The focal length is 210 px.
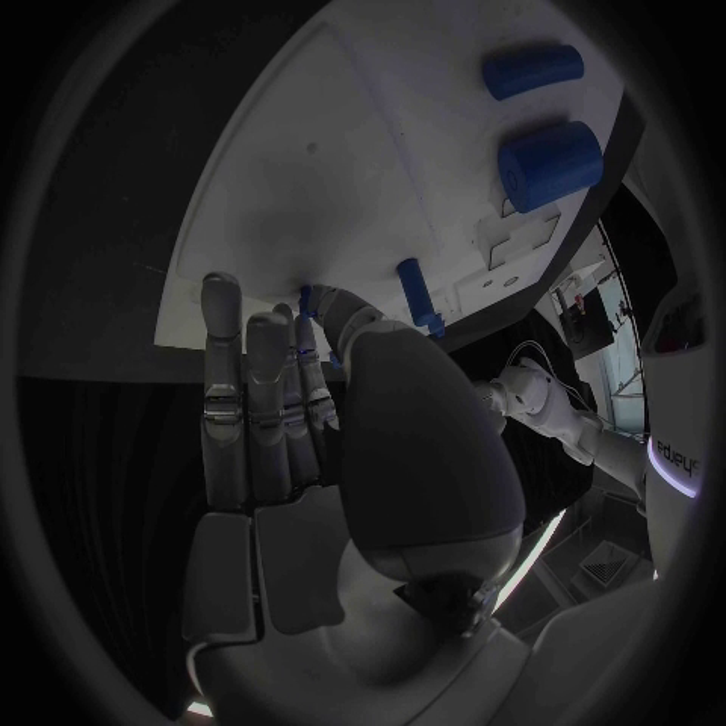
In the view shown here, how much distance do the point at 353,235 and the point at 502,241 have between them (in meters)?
0.114

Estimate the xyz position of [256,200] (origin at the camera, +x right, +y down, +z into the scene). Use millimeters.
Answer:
(-40, -51, 64)

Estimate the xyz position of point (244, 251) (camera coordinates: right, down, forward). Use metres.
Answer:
(-0.055, -0.043, 0.083)

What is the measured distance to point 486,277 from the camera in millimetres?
199

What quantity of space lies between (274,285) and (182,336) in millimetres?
107

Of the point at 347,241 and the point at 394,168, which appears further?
the point at 347,241

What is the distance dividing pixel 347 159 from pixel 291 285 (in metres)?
0.073

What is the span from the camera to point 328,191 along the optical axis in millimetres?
73

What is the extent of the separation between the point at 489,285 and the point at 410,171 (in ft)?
0.629

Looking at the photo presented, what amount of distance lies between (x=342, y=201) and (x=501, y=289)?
0.273 meters

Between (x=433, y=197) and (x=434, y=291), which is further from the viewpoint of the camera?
(x=434, y=291)

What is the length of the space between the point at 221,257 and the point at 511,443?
143.5cm

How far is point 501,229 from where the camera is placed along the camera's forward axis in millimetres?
114

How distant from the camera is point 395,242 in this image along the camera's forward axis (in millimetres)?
113

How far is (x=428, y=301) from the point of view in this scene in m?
0.126

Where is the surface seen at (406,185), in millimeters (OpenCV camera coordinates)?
(22, -66, 79)

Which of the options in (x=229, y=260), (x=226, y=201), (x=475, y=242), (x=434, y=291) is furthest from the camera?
(x=434, y=291)

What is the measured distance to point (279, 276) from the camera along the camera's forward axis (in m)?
0.108

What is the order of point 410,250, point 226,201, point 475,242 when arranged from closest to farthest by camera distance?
point 226,201 < point 410,250 < point 475,242

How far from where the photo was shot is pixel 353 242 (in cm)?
10.4

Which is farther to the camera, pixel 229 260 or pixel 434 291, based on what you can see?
pixel 434 291

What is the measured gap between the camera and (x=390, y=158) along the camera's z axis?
2.57 inches

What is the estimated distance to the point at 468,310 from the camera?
0.301 meters
